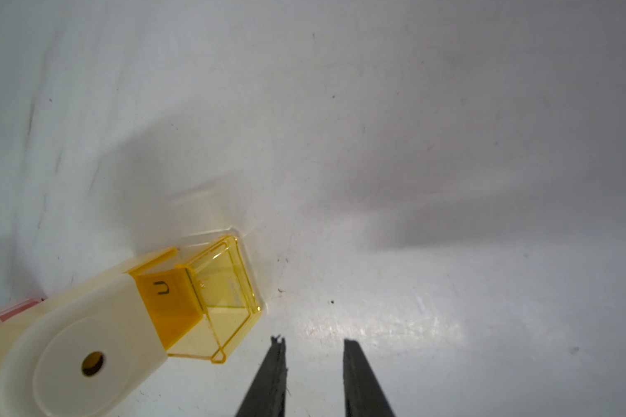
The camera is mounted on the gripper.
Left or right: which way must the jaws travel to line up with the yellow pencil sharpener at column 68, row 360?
left
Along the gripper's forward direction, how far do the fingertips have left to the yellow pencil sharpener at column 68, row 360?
around 8 mm
